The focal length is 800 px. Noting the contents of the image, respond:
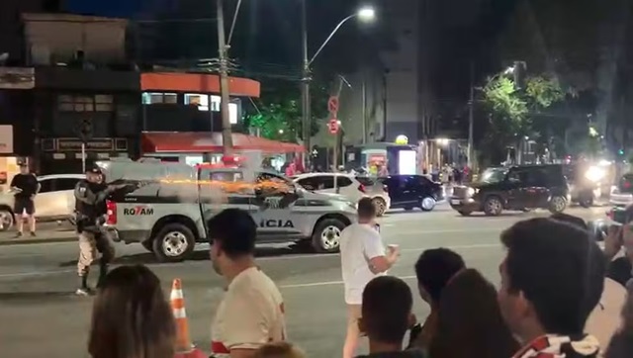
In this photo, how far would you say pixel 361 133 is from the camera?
188 ft

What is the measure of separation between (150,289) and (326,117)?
50071 millimetres

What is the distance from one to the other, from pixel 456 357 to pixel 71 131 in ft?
105

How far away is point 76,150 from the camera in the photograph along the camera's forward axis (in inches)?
1315

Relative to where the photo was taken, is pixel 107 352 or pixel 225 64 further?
pixel 225 64

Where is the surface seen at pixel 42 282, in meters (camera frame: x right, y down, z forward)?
(-4.80, 1.81, 14.07)

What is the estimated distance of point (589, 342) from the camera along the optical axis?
241 cm

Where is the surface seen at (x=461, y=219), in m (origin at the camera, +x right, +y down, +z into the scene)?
(4.91, 1.36, 27.25)

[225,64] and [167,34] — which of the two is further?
[167,34]

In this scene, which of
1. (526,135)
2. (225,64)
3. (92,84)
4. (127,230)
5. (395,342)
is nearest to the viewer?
(395,342)

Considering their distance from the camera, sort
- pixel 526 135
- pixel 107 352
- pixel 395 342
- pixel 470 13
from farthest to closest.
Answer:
pixel 470 13, pixel 526 135, pixel 395 342, pixel 107 352

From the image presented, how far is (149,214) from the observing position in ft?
54.0

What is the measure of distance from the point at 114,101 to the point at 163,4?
56.1ft

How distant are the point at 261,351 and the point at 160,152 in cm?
3204

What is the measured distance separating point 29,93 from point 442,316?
32.3 meters

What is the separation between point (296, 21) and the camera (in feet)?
188

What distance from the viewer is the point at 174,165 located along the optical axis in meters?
16.9

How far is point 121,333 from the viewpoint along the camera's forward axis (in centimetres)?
282

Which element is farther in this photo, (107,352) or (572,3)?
(572,3)

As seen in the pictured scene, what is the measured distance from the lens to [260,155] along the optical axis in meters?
34.0

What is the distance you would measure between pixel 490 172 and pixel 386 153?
14.7 metres

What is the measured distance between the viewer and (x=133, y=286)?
2.93 meters

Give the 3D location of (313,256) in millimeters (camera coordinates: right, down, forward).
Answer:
(-74, 1666, 17266)
